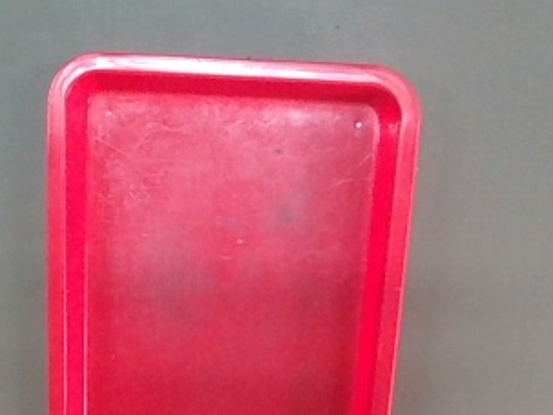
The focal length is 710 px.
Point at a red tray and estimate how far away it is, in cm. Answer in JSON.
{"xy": [232, 194], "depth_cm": 53.9}
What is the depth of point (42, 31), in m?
0.519
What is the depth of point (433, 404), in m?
0.571
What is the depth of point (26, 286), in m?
0.560
